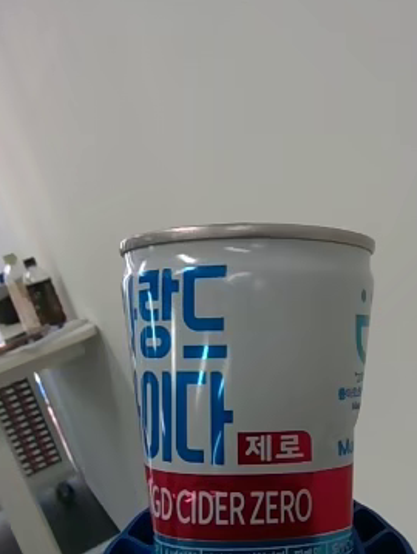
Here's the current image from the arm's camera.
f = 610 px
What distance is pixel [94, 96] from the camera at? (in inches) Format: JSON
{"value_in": 34.5}
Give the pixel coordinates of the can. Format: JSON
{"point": [249, 456]}
